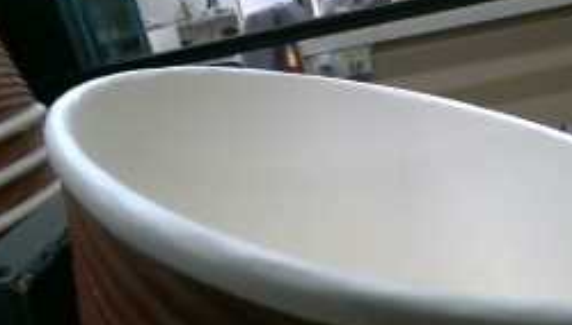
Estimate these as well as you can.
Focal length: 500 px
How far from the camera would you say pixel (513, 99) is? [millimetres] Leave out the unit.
1434
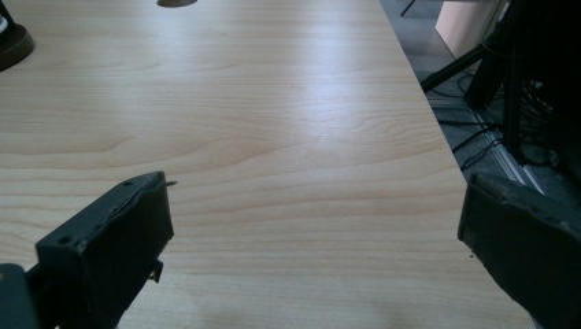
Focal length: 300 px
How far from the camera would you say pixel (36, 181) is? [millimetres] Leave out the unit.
162
